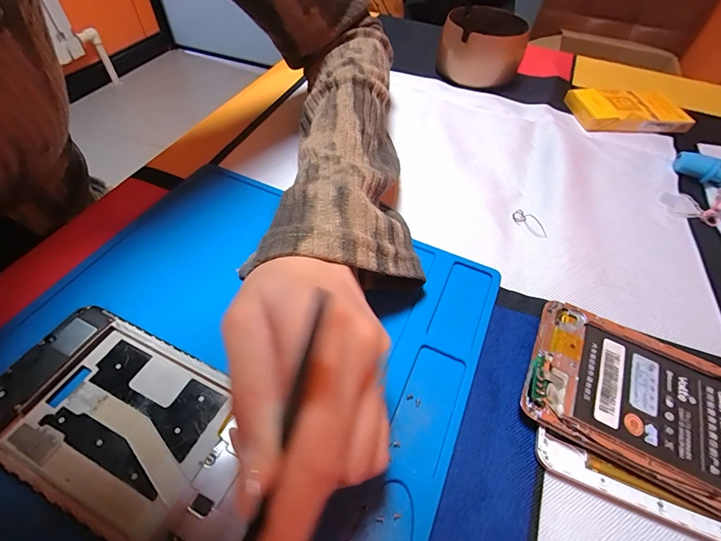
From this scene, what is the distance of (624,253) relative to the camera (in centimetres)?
23.9

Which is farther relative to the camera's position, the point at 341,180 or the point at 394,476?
the point at 341,180

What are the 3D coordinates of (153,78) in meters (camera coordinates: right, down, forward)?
(-1.225, -1.135, 2.096)

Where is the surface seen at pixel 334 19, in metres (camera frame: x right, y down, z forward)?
(-0.020, -0.189, 0.266)

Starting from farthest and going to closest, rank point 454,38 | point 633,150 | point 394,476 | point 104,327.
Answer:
point 454,38 > point 633,150 > point 104,327 > point 394,476

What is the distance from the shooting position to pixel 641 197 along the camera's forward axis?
0.914 ft

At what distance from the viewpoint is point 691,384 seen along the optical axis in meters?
0.175

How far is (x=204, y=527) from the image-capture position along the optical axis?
133 millimetres

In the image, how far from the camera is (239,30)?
203.4 cm

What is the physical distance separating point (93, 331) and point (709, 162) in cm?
45.4

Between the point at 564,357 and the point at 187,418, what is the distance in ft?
0.602

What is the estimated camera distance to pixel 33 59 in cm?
20.3

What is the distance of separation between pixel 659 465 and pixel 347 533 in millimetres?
135

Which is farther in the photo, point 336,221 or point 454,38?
point 454,38

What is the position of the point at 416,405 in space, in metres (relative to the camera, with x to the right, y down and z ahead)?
(0.027, 0.066, 0.172)

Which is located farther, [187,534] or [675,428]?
[675,428]

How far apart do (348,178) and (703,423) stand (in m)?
0.205

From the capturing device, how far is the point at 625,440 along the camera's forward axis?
0.517 ft

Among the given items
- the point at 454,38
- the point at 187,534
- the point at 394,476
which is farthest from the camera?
the point at 454,38

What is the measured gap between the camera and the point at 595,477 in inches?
6.15

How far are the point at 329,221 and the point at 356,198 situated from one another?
0.019 m

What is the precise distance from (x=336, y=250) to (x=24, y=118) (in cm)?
20.7

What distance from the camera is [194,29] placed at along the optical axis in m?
2.067
